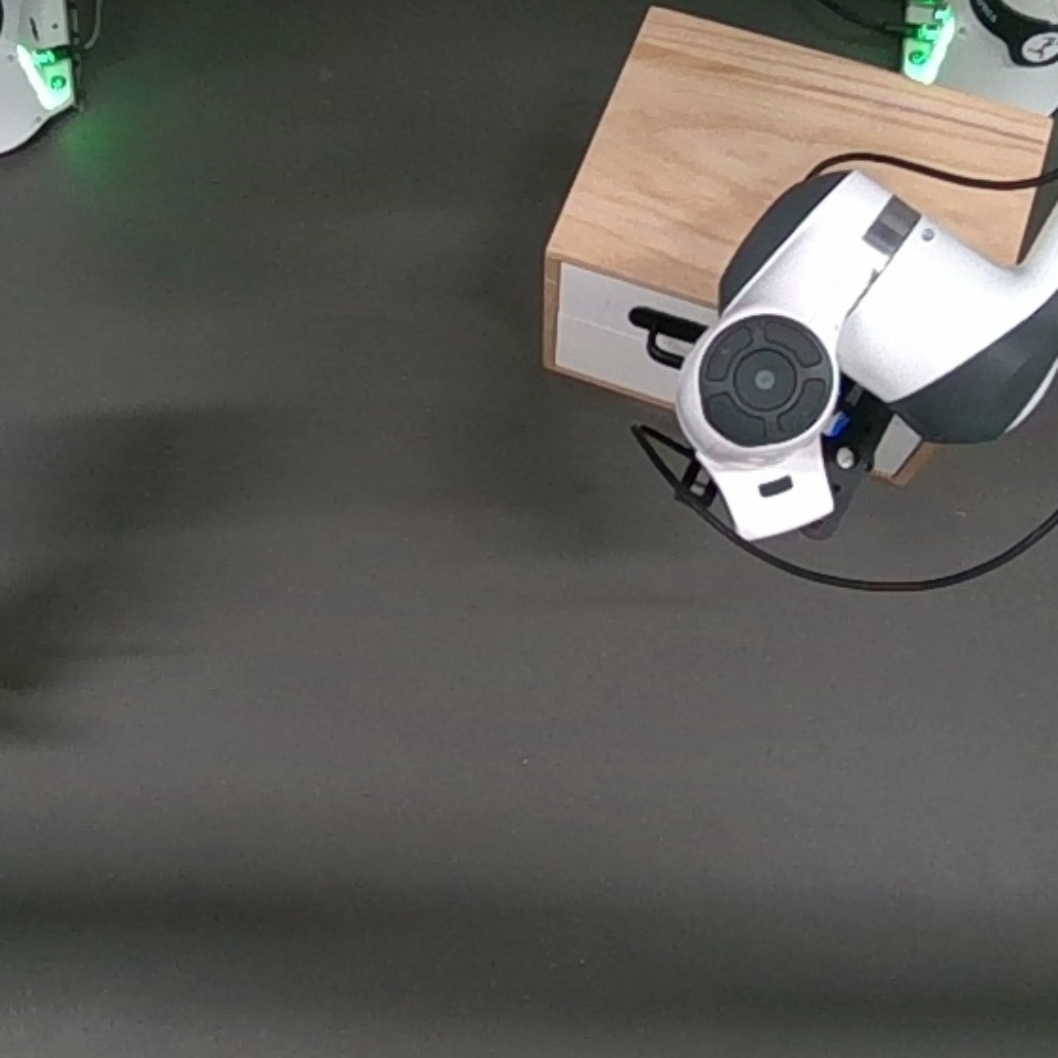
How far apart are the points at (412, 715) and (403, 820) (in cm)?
8.8
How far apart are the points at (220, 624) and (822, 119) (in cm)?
65.8
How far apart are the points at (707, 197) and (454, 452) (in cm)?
32.5
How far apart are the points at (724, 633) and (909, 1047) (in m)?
0.347
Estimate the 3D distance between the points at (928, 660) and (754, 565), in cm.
16.4
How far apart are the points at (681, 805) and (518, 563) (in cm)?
24.7
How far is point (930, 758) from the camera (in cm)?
101.6
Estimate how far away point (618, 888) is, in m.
0.994
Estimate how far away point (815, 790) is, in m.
1.014
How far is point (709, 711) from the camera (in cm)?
103.9
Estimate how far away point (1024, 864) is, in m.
0.984
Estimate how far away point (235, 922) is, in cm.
99.6
